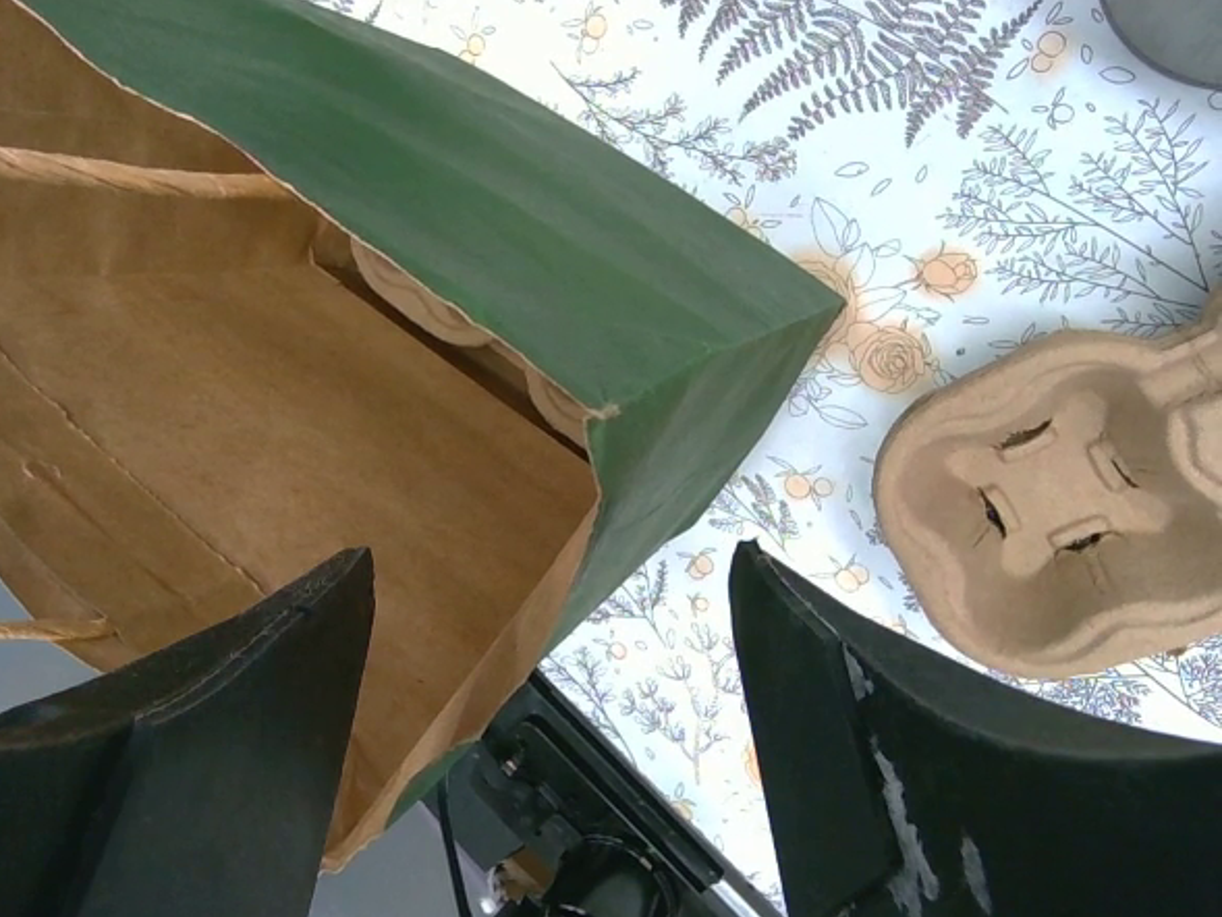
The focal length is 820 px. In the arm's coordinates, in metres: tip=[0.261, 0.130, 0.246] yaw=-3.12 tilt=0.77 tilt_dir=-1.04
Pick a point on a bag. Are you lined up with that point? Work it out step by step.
Bag: pixel (252, 270)
Going straight down, the gripper lands at: (788, 398)
Gap right in the image: about -0.207 m
Gap up in the image: about 0.055 m
Image right, in the arm's axes = (cos(yaw), sin(yaw)) = (cos(-3.12), sin(-3.12)) = (-1.000, -0.022)
Image up, in the arm's axes = (-sin(yaw), cos(yaw)) = (0.022, -1.000)
Move = gap right * image right + gap up * image up = -0.207 * (-1.000, -0.022) + 0.055 * (0.022, -1.000) = (0.208, -0.050) m
Goal = tip + move = (0.261, 0.130) + (0.208, -0.050) = (0.469, 0.080) m
Distance to move = sqrt(0.208^2 + (-0.050)^2) = 0.214 m
Lined up (within 0.02 m)? 0.214 >= 0.02, so no
